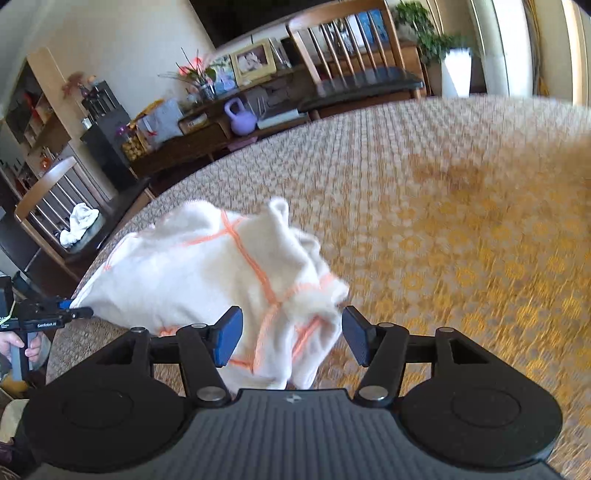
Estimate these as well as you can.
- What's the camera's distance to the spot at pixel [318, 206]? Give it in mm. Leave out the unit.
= 347
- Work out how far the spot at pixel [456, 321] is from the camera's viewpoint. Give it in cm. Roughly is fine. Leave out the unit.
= 18
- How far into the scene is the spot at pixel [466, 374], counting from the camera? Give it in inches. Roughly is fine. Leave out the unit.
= 2
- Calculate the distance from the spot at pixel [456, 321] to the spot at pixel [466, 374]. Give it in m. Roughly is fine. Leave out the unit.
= 0.15
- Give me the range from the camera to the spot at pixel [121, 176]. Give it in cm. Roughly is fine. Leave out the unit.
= 228
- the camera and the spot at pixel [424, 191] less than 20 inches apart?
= Yep
